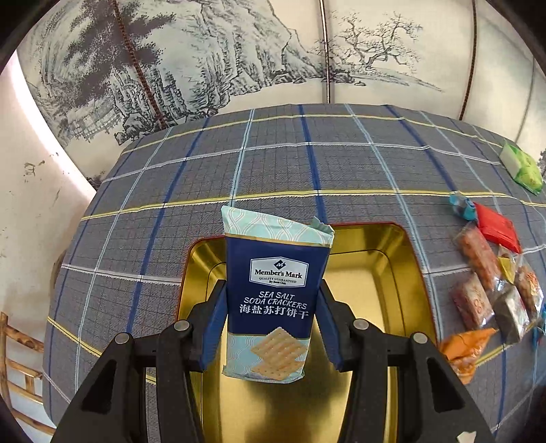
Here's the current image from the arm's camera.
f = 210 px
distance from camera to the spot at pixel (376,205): 22 centimetres
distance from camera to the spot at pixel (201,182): 29 centimetres
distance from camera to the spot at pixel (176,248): 23 centimetres
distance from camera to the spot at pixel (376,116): 35 centimetres
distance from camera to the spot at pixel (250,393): 14 centimetres
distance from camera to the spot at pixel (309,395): 13 centimetres
